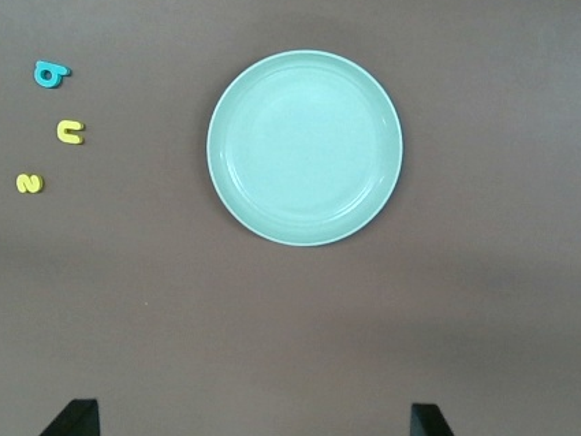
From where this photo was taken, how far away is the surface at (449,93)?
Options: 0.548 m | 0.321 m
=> 0.548 m
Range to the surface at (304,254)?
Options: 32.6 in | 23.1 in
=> 23.1 in
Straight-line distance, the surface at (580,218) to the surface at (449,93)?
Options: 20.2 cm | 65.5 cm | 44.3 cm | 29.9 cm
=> 20.2 cm
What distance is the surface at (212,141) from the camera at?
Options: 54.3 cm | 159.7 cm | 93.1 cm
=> 54.3 cm
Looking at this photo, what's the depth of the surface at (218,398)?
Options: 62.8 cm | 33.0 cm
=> 62.8 cm
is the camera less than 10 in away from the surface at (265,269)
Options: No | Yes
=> No
